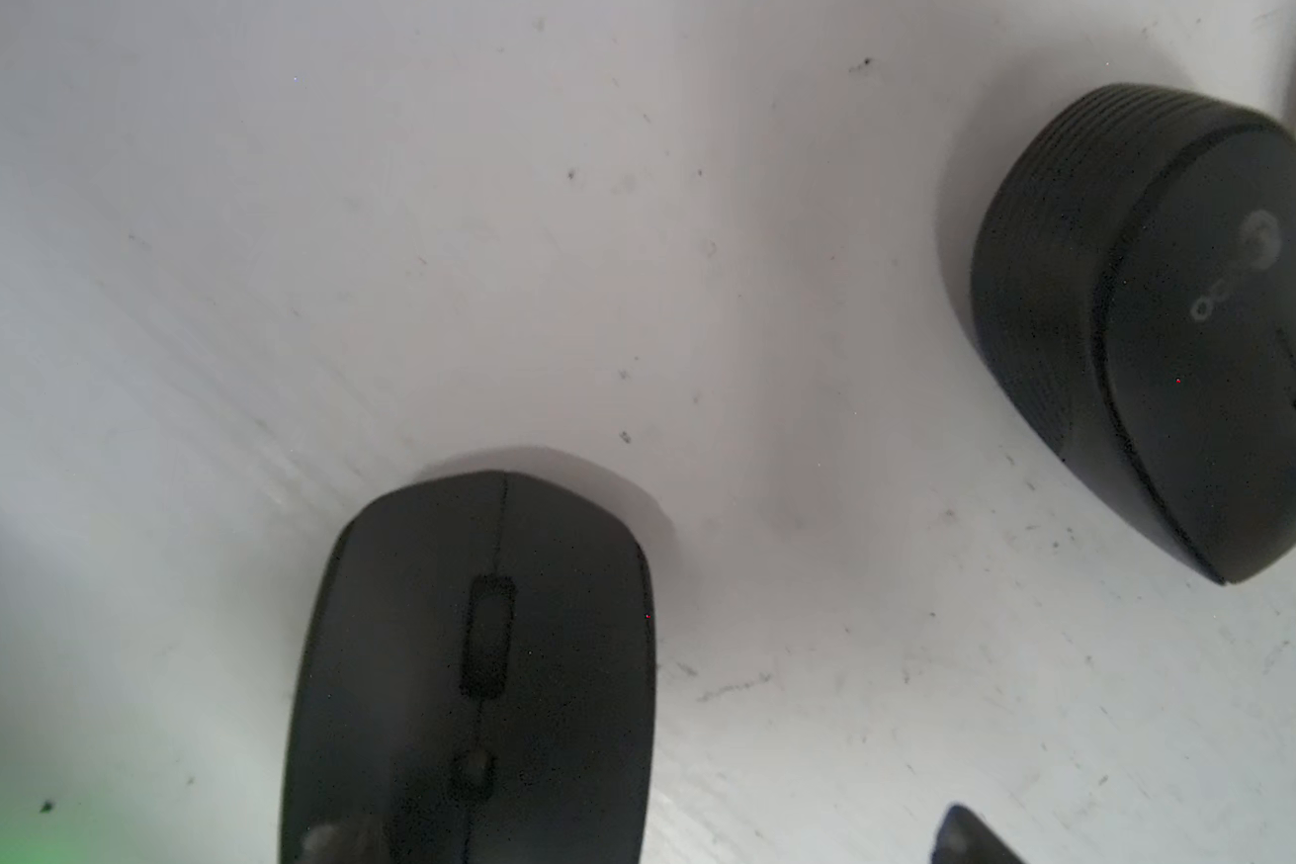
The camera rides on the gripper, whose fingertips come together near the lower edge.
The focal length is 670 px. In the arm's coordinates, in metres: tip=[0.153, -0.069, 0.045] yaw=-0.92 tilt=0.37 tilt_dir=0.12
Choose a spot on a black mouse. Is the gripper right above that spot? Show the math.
Black mouse: pixel (476, 689)
Spot straight below the gripper: (637, 777)
Offset right in the picture ≈ -0.024 m
Offset up in the picture ≈ 0.016 m
Picture right, in the arm's axes = (cos(yaw), sin(yaw)) = (cos(-0.92), sin(-0.92)) = (0.606, -0.796)
Picture up, in the arm's axes = (-sin(yaw), cos(yaw)) = (0.796, 0.606)
Move = offset right · picture right + offset up · picture up = -0.024 · (0.606, -0.796) + 0.016 · (0.796, 0.606) = (-0.002, 0.029) m
Goal = tip + move = (0.153, -0.069) + (-0.002, 0.029) = (0.151, -0.040) m
Length of the move = √((-0.002)² + 0.029²) = 0.029 m
Lined up (within 0.02 m)? 0.029 ≥ 0.02, so no
